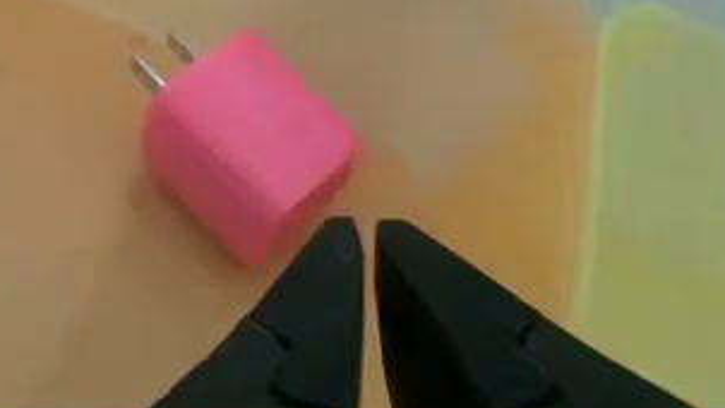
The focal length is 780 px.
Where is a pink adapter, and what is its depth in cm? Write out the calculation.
Location: (248, 145)
Edges: (174, 194), (296, 71)
Size in pixels = √((296 - 174)² + (194 - 71)²) = 173 px
True size ≈ 3.9 cm
Depth = focal length × true size / size in pixels = 780 × 3.9 / 173 = 17.6 cm
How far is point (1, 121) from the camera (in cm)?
18.9
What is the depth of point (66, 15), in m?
0.212
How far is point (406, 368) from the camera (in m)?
0.087
